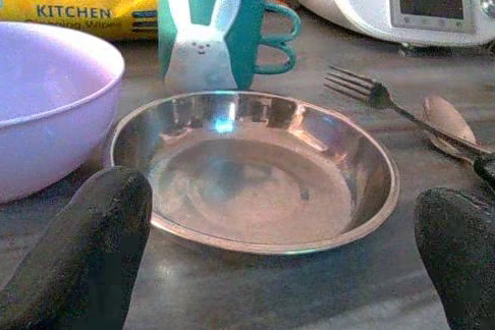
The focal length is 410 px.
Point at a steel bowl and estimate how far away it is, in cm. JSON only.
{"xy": [262, 173], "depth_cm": 25.6}
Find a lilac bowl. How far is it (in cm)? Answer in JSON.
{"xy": [21, 95], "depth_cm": 24.6}
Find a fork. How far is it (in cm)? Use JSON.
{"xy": [366, 90], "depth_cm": 40.8}
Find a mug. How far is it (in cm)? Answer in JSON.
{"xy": [212, 10], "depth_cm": 27.5}
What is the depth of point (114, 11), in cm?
38.5
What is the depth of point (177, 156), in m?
0.254
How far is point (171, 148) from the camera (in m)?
0.256
